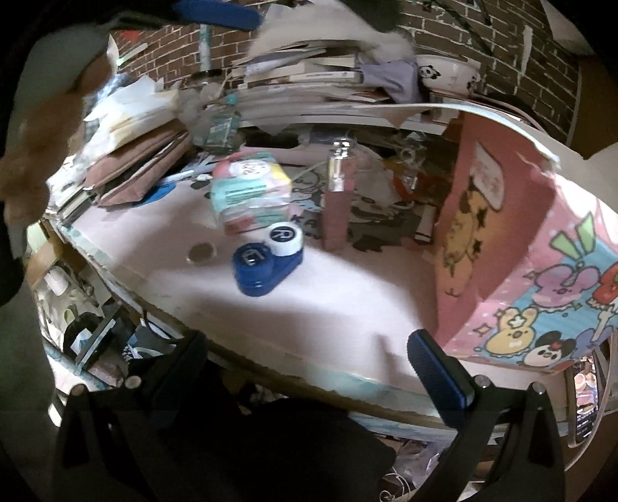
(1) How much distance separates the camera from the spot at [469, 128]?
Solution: roughly 12.1 centimeters
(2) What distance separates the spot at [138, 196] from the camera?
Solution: roughly 24.1 centimeters
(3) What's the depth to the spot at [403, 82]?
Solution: roughly 27.4 centimeters
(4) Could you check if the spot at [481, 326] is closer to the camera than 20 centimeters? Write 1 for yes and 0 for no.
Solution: 1
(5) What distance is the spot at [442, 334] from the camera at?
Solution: roughly 13.5 centimeters
